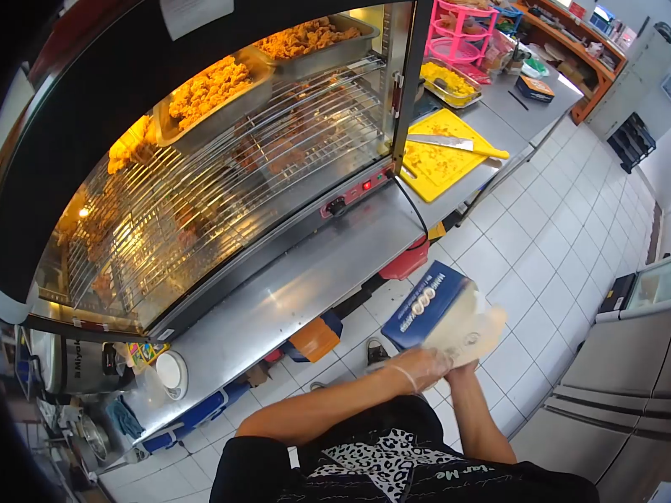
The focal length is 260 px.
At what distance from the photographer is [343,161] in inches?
24.21

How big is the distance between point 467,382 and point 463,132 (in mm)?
762

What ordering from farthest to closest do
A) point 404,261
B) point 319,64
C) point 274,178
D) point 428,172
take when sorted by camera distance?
1. point 404,261
2. point 428,172
3. point 274,178
4. point 319,64

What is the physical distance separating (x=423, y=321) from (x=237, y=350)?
49.7cm

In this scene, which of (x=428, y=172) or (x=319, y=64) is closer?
(x=319, y=64)

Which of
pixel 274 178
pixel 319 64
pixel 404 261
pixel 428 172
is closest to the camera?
pixel 319 64

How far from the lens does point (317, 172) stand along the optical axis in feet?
1.997

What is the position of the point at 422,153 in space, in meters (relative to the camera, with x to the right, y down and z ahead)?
(0.261, -0.303, 0.720)

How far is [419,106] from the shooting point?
80.2cm

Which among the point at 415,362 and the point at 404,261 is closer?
the point at 415,362

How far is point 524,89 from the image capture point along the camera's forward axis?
30.42 inches

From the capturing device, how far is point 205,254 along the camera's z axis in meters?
0.574

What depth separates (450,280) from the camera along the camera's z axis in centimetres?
44.6

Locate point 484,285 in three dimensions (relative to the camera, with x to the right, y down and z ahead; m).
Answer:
(0.900, 0.210, 1.370)

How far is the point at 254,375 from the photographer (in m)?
1.186

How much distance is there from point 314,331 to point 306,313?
19.45 inches

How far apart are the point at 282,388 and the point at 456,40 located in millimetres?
2039

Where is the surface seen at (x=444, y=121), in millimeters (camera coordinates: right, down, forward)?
(367, -459, 754)

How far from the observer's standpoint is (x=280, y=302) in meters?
0.654

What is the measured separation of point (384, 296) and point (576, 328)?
4.683ft

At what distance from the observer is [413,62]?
34.2 centimetres

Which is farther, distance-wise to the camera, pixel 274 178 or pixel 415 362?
pixel 274 178

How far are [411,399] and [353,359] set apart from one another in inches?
35.71
